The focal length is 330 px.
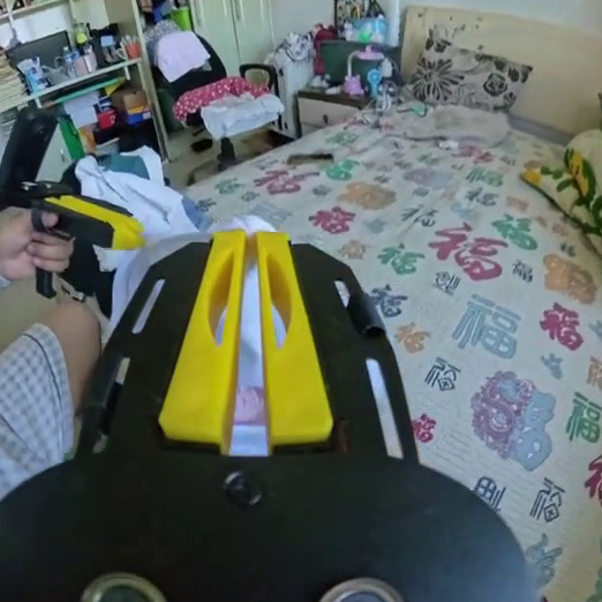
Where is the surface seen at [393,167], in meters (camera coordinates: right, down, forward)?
(0.337, -0.449, 1.062)

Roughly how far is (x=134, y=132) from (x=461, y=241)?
2.088 m

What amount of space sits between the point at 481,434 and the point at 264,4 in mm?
2960

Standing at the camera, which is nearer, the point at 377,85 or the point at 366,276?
the point at 366,276

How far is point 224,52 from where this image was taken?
1.907m

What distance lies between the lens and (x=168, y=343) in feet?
0.247

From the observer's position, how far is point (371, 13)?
1.475m

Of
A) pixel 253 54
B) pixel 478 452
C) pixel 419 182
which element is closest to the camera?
pixel 478 452

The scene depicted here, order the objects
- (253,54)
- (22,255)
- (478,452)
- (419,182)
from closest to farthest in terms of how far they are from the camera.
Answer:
(22,255) < (478,452) < (419,182) < (253,54)

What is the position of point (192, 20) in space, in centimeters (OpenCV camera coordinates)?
(-69.6, -192.1, 161.2)

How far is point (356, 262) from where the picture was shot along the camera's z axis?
2.357 ft

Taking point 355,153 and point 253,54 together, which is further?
point 253,54

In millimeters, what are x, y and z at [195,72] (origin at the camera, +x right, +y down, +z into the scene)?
(-552, -1246, 1430)

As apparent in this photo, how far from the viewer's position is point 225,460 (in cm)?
5.4

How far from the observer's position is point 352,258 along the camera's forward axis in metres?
0.729

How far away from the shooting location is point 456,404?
49.1 centimetres

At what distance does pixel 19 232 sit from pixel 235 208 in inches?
26.35

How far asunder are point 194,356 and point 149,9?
8.004ft

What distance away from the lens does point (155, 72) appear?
158.6 centimetres

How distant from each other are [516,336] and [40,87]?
2.508 metres

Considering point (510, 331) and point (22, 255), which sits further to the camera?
point (510, 331)

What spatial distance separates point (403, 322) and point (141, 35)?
221.0cm

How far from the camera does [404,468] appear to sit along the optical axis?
0.056 metres
